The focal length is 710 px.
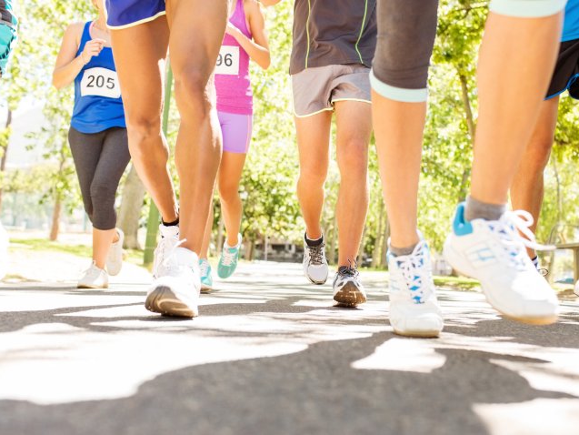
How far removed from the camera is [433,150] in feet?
88.3

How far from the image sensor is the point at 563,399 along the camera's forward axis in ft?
4.76

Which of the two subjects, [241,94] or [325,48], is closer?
[325,48]

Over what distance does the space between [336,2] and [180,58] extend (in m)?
2.02

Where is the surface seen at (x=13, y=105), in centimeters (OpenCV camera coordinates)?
(-880, -358, 2287)

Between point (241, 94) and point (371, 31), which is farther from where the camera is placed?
point (241, 94)

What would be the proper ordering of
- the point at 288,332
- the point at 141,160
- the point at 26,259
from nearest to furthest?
1. the point at 288,332
2. the point at 141,160
3. the point at 26,259

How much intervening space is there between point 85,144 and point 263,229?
1991 inches

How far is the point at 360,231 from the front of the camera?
4.26 m

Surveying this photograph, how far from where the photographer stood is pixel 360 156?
4176mm

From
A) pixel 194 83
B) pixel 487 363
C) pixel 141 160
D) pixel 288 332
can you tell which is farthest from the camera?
pixel 141 160

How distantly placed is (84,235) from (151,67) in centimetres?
5155

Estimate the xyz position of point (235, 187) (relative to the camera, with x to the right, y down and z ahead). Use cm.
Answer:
(-43, -24, 573)

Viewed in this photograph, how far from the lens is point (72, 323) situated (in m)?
2.43

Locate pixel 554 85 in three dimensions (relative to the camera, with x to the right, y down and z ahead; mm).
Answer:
(1462, -724, 3858)

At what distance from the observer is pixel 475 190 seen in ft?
7.32

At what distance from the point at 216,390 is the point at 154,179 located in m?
2.44

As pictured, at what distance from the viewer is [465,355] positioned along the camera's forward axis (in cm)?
197

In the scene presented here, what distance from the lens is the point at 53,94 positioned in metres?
23.6

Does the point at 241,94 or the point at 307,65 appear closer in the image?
the point at 307,65

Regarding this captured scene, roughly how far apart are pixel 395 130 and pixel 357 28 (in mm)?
2262

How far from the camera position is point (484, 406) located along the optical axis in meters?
1.33

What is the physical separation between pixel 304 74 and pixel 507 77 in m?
2.70
